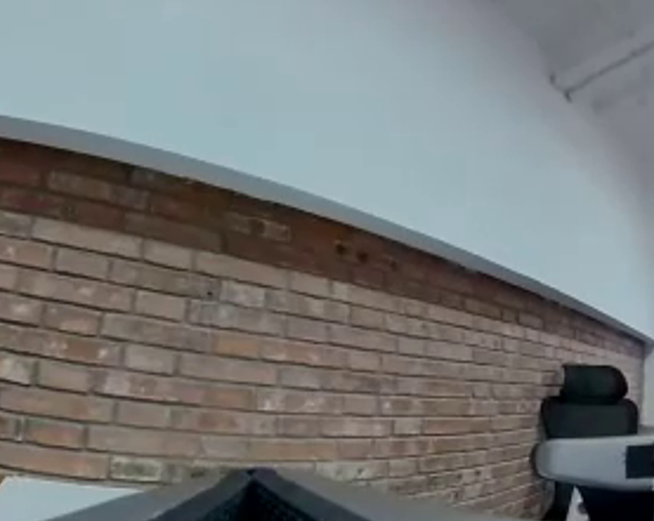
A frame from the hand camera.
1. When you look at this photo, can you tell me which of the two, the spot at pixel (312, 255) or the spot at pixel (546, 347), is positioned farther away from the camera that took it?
the spot at pixel (546, 347)
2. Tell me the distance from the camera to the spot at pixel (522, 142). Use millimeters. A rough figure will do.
1487 mm
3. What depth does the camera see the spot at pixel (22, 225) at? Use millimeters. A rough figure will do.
553 mm
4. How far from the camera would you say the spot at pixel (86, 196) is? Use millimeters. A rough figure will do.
640 mm
